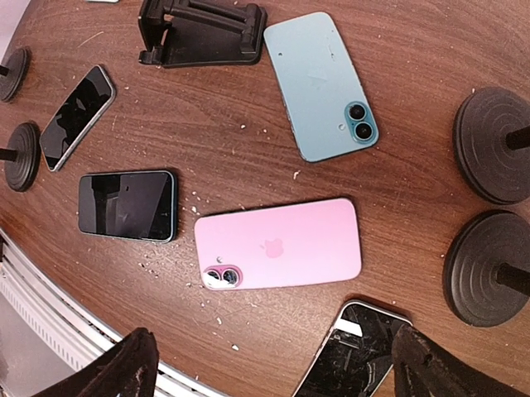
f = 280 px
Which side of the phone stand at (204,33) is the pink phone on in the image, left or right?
right
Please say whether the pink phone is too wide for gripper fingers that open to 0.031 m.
yes
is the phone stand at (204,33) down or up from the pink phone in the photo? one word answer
up
